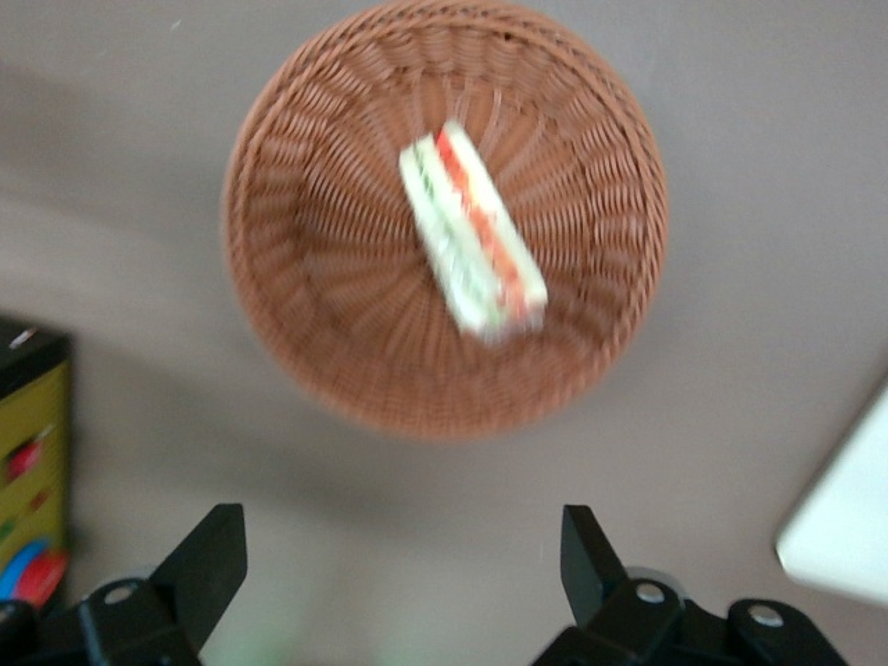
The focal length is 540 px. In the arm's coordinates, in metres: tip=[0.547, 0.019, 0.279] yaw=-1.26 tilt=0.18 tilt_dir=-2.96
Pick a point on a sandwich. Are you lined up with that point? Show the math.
Sandwich: at (472, 229)
Where the gripper would land: (437, 292)
Gap right in the image ~ 0.024 m
Gap up in the image ~ 0.058 m
Image right, in the arm's axes = (cos(yaw), sin(yaw)) = (cos(-1.26), sin(-1.26)) = (0.306, -0.952)
Image up, in the arm's axes = (-sin(yaw), cos(yaw)) = (0.952, 0.306)
Move = gap right * image right + gap up * image up = 0.024 * (0.306, -0.952) + 0.058 * (0.952, 0.306) = (0.063, -0.005) m
New position = tip + move = (0.547, 0.019) + (0.063, -0.005) = (0.610, 0.014) m
Length of the move = sqrt(0.063**2 + (-0.005)**2) = 0.063 m
Lined up (within 0.02 m)? 0.063 >= 0.02, so no
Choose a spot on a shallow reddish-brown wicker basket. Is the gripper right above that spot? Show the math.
Shallow reddish-brown wicker basket: at (319, 278)
Where the gripper would land: (437, 292)
Gap right in the image ~ -0.090 m
Gap up in the image ~ 0.012 m
Image right, in the arm's axes = (cos(yaw), sin(yaw)) = (cos(-1.26), sin(-1.26)) = (0.306, -0.952)
Image up, in the arm's axes = (-sin(yaw), cos(yaw)) = (0.952, 0.306)
Move = gap right * image right + gap up * image up = -0.090 * (0.306, -0.952) + 0.012 * (0.952, 0.306) = (-0.016, 0.089) m
New position = tip + move = (0.547, 0.019) + (-0.016, 0.089) = (0.531, 0.108) m
Length of the move = sqrt((-0.016)**2 + 0.089**2) = 0.090 m
Lined up (within 0.02 m)? 0.090 >= 0.02, so no
